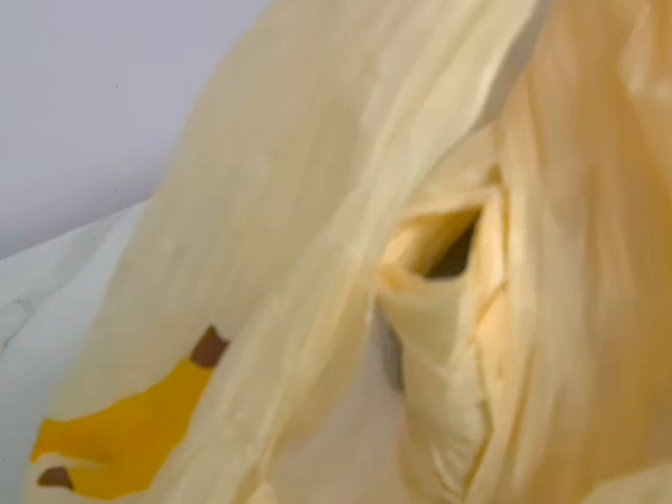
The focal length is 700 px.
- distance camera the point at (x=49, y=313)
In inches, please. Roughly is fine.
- 18 inches
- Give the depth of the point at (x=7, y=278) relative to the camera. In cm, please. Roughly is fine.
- 50 centimetres
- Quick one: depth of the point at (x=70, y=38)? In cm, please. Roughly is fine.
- 52 centimetres
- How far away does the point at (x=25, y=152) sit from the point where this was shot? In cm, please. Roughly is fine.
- 52 centimetres
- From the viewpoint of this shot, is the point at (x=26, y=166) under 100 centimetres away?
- Yes
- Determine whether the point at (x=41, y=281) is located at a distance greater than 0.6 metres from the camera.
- No
